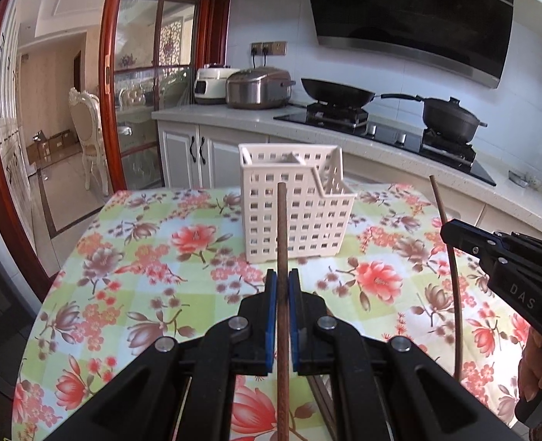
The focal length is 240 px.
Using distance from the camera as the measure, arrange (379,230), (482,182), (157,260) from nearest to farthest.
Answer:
1. (157,260)
2. (379,230)
3. (482,182)

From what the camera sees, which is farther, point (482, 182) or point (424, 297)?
point (482, 182)

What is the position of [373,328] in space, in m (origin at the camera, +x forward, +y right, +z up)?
(0.245, 0.121, -0.130)

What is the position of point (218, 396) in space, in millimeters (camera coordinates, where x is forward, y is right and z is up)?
(49, -14, -46)

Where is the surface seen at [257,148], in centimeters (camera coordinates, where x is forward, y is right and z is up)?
(31.9, -1.9, 9.9)

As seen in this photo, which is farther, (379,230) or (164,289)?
(379,230)

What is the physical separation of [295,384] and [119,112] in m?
1.466

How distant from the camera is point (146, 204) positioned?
1.506ft

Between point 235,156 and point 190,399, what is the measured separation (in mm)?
941

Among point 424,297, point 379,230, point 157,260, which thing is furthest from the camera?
point 379,230

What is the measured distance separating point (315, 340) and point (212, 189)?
482 mm

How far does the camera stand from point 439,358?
0.197 m

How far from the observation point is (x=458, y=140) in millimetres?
599

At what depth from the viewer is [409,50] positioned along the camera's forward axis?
0.713 m

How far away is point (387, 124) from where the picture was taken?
994 mm

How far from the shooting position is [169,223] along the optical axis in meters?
0.407

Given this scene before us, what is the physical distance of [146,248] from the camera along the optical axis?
346 mm

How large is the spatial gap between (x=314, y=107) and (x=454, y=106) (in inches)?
21.65

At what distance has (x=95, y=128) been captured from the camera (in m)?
1.584

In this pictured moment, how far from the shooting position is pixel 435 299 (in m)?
0.276

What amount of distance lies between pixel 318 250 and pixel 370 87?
3.443 feet

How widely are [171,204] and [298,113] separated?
762 mm
